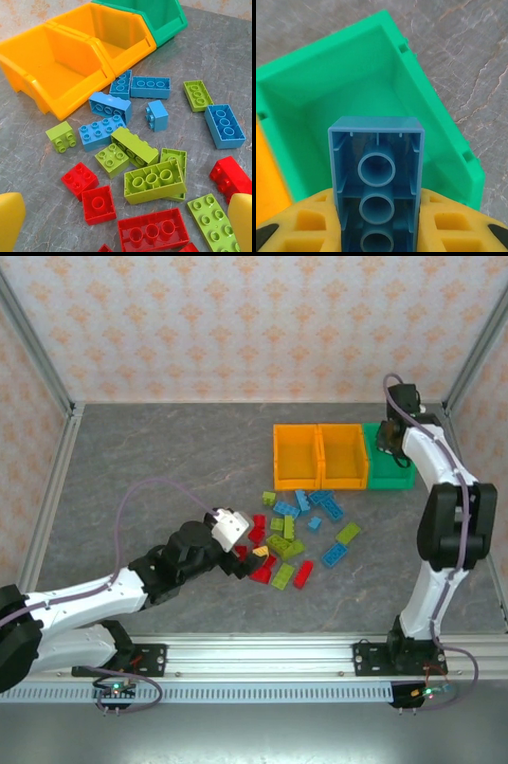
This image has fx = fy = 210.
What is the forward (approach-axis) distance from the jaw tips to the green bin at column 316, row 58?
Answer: Roughly 9.3 cm
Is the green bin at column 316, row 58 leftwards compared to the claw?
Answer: Yes
